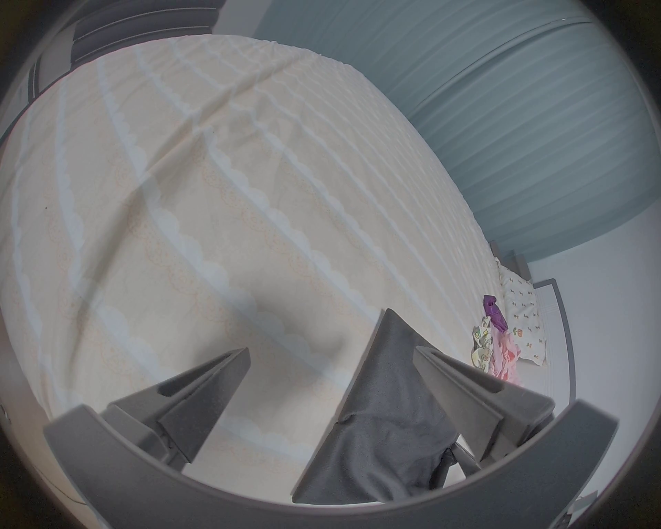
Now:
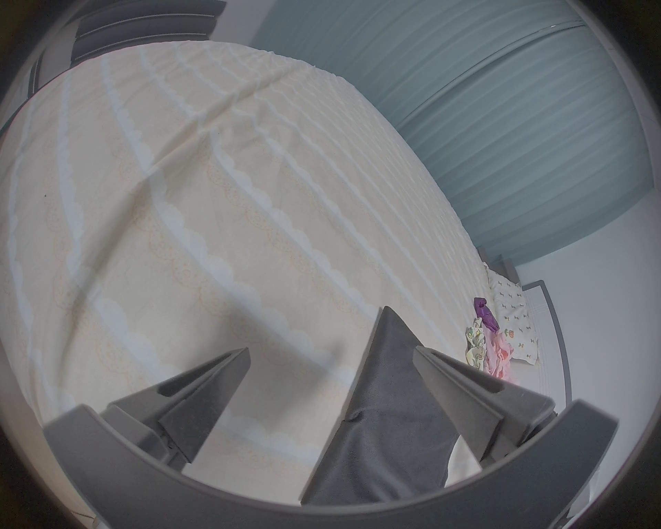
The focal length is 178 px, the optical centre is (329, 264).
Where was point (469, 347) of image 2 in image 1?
[475, 348]
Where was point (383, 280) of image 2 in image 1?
[386, 280]
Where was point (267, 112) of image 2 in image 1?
[267, 105]
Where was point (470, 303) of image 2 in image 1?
[479, 301]
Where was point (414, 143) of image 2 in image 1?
[426, 132]
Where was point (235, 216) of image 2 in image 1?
[231, 218]
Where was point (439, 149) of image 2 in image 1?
[452, 139]
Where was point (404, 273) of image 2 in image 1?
[410, 272]
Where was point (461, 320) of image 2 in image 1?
[469, 320]
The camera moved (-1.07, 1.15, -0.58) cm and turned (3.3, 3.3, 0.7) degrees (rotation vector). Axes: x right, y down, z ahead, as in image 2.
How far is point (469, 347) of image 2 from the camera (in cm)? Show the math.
Same point in image 1: (475, 348)
Lens distortion: too large to triangulate
Estimated depth ~ 37.5 cm
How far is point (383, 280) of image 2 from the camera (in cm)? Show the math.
Same point in image 1: (386, 280)
Lens distortion: small
With the camera's turn undone = (386, 280) rotated by (-3.3, -3.3, -0.7) degrees = (375, 289)
Parallax in y = 289 - 280 = 9 px, too small to triangulate
Estimated depth ~ 23.4 cm
